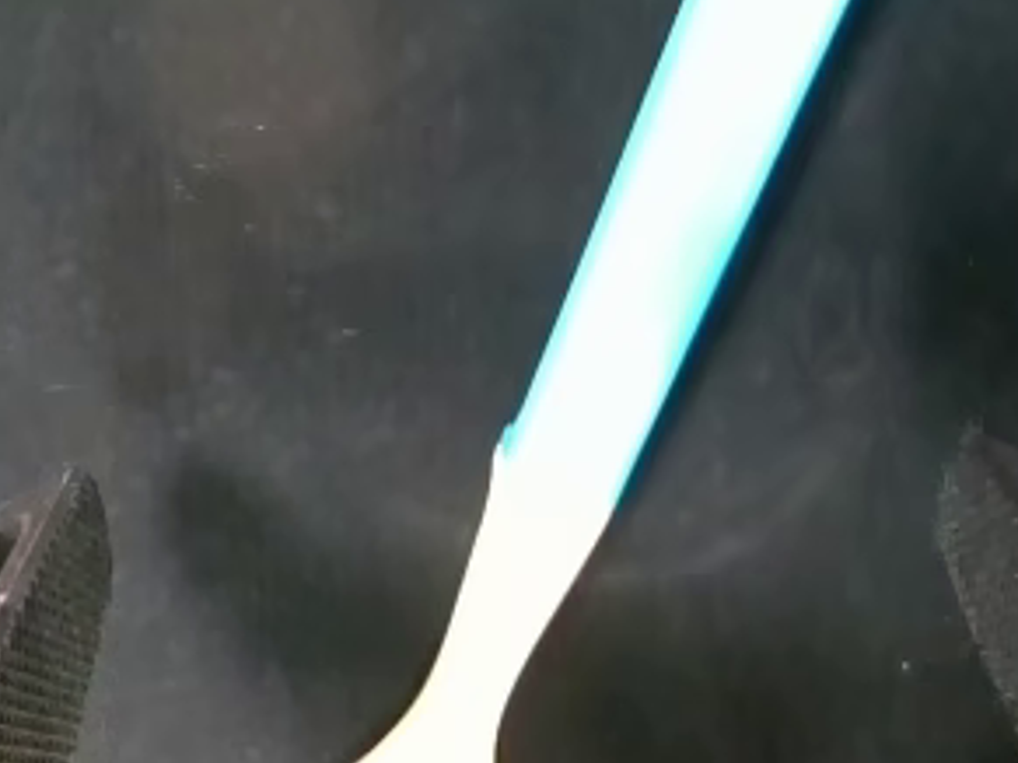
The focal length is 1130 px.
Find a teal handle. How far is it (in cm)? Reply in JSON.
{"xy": [550, 439], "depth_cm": 13.3}
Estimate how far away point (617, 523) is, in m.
0.142
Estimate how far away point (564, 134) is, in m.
0.122
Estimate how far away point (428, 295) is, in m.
0.130
